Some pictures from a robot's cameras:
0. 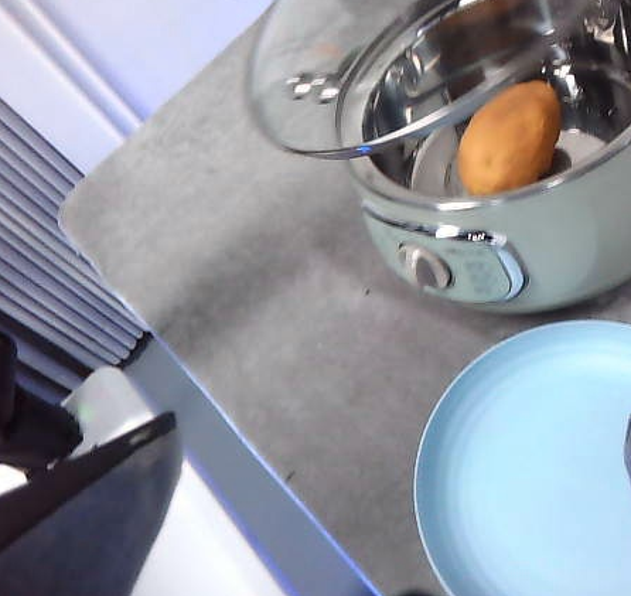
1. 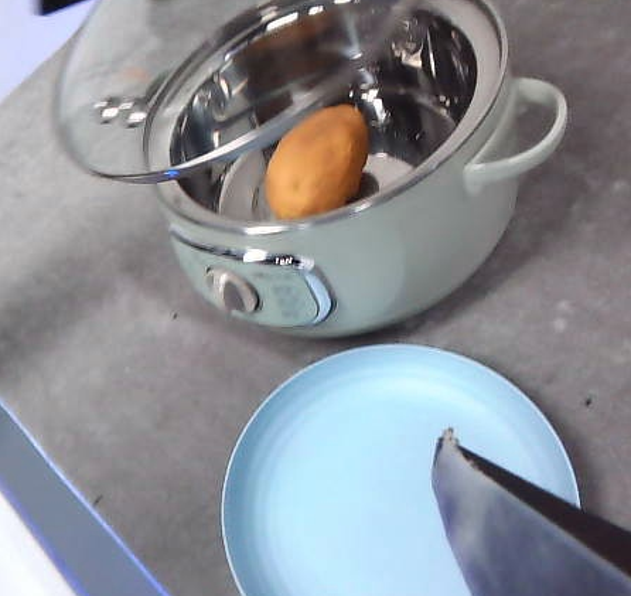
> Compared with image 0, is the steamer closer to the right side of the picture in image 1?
No
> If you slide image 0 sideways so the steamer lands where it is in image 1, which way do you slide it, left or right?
Left
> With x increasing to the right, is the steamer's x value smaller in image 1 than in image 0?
Yes
